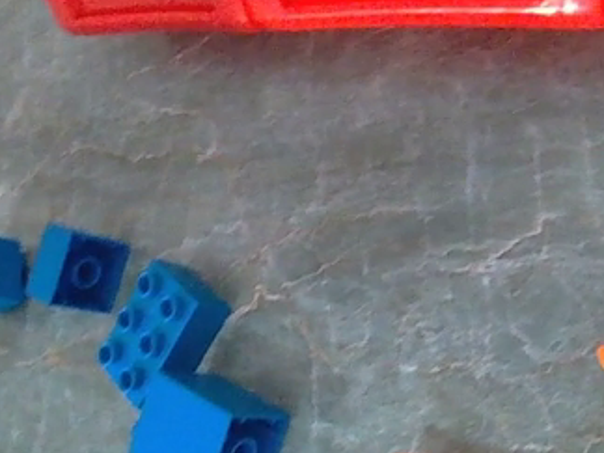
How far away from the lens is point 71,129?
1.184 feet

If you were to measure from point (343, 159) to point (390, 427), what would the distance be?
0.09m

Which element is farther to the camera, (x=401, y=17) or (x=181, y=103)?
(x=181, y=103)

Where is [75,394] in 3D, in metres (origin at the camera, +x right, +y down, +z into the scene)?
(-0.100, 0.074, 0.319)

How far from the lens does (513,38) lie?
0.23 metres

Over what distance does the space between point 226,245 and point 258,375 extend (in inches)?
2.09

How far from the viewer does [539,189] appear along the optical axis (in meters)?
0.21

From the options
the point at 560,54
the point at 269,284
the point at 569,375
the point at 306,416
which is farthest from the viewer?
the point at 269,284

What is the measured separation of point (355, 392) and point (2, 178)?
0.815 ft

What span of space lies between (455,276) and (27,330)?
0.22 m

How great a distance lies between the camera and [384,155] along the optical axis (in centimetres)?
24.9

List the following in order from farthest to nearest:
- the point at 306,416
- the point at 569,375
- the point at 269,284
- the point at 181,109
the point at 181,109 → the point at 269,284 → the point at 306,416 → the point at 569,375

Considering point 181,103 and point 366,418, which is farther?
point 181,103

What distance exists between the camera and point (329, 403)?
0.795 feet

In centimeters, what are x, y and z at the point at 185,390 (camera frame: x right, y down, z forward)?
(-3.8, 5.4, 23.8)

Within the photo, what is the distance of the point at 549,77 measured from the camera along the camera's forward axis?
22.0 cm

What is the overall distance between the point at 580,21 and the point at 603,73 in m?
0.03

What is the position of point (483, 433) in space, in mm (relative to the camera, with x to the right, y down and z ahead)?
(52, 60, 210)

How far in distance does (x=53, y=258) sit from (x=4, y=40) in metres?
0.19

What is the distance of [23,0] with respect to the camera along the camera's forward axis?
41.6 centimetres

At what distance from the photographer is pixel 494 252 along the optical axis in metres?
0.22

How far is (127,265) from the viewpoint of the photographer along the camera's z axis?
31.5cm

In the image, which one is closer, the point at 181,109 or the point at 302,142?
the point at 302,142
